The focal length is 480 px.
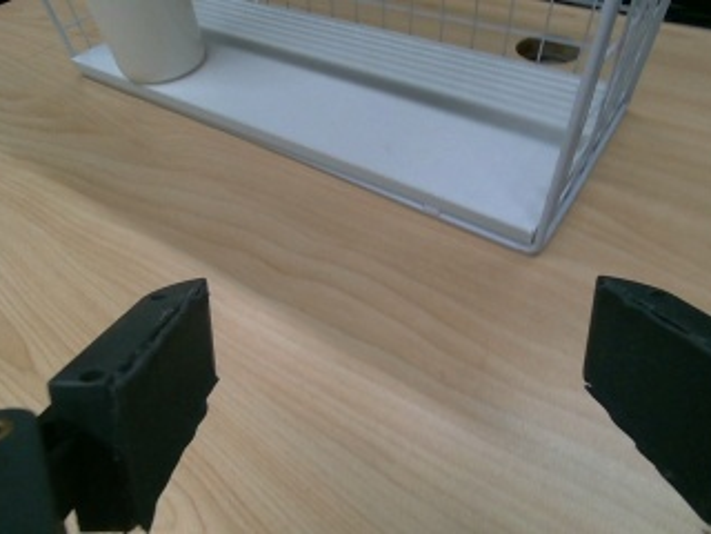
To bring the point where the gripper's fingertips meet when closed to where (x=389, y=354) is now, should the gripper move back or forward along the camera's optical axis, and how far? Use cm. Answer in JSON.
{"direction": "forward", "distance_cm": 10.6}

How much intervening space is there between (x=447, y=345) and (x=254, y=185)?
0.157 m

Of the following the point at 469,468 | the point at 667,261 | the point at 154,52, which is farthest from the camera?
the point at 154,52

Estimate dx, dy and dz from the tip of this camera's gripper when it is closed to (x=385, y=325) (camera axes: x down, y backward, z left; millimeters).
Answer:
(21, -116, -5)

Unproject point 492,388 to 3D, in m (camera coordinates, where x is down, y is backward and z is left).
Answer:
(0.051, -0.205, -0.058)

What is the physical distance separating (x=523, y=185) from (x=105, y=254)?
9.18 inches

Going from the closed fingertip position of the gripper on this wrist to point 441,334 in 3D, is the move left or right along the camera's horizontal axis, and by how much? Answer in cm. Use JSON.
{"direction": "right", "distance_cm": 3.0}

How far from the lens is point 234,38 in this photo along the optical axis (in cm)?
38.7

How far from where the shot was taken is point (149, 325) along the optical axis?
0.248ft

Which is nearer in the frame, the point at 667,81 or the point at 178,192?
the point at 178,192

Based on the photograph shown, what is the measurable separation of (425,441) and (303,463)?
0.050 meters

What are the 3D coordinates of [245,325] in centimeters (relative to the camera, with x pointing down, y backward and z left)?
(2.9, -23.5, 5.3)

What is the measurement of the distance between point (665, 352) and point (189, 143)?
315 millimetres

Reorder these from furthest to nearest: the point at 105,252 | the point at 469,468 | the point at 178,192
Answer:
the point at 178,192 → the point at 105,252 → the point at 469,468

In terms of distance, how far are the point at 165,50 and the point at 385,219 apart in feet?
0.663

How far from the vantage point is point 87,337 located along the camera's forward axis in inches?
9.31

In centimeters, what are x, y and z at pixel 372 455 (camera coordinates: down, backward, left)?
(7.5, -19.2, -0.7)

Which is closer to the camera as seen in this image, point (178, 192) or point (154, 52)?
point (178, 192)

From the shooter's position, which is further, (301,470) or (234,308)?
(234,308)

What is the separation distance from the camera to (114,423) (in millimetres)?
62

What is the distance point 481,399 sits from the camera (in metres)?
0.202

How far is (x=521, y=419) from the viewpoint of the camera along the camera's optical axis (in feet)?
0.642

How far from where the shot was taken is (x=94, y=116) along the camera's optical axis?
358 millimetres

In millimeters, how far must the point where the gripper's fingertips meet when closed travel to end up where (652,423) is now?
55

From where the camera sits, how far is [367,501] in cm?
18.1

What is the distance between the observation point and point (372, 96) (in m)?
0.317

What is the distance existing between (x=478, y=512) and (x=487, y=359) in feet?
0.208
